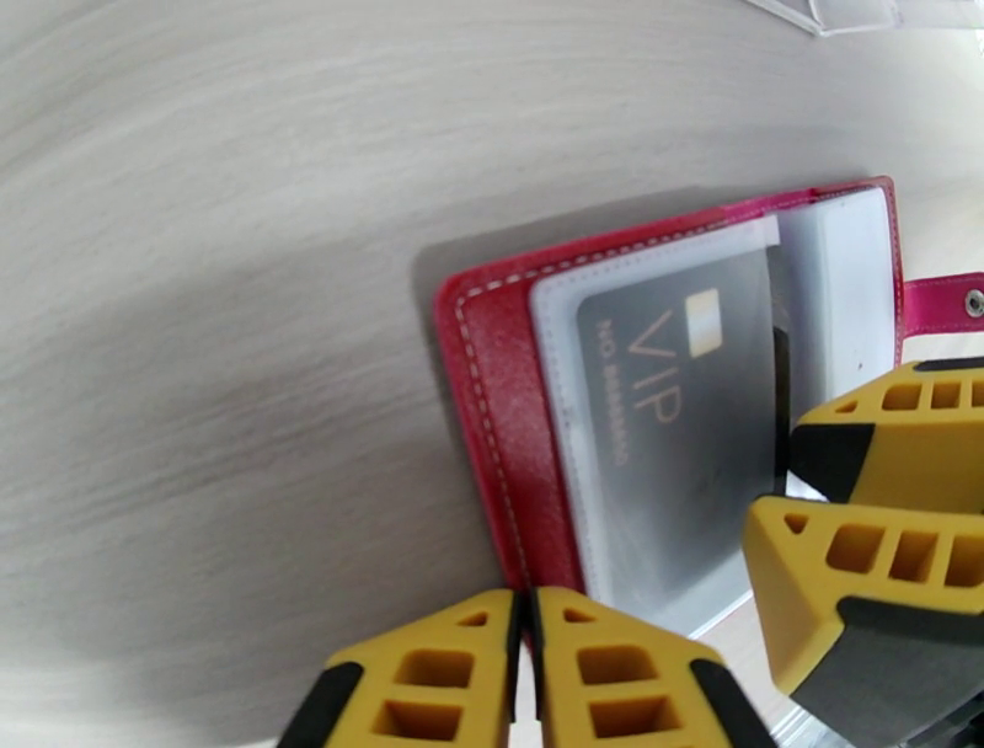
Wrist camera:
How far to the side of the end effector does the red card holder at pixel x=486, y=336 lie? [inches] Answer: 0.2in to the left
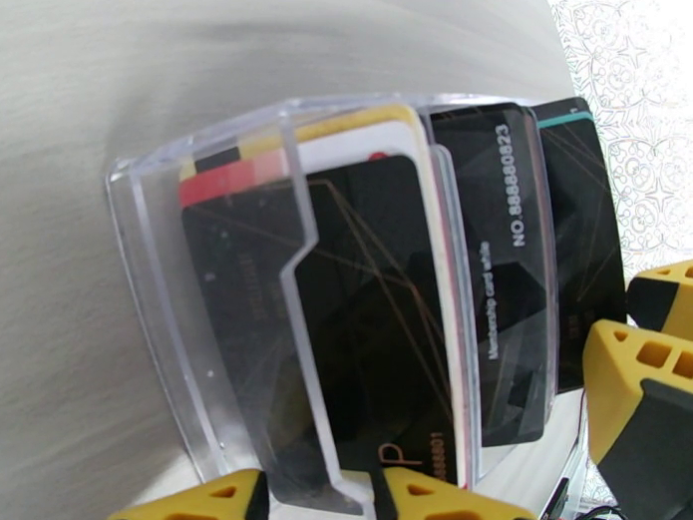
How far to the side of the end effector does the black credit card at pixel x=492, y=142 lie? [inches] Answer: 1.4in to the right
